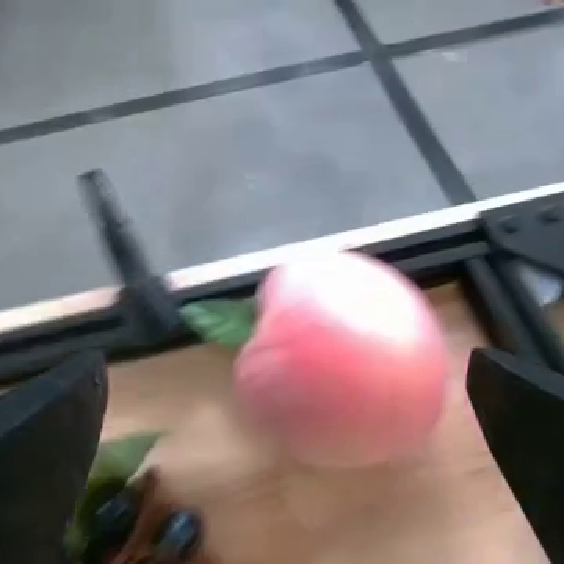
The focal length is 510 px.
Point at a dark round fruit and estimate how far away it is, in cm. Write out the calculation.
Position in the image: (180, 533)
Endpoints: (155, 535), (201, 535)
Size in pixels = 201 − 155 = 46 px
True size ≈ 1.5 cm
Distance from the camera = focal length × true size ÷ size in pixels = 510 × 1.5 ÷ 46 = 16.6 cm
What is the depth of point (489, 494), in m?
0.19
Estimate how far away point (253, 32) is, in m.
1.84
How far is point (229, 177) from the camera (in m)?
1.45
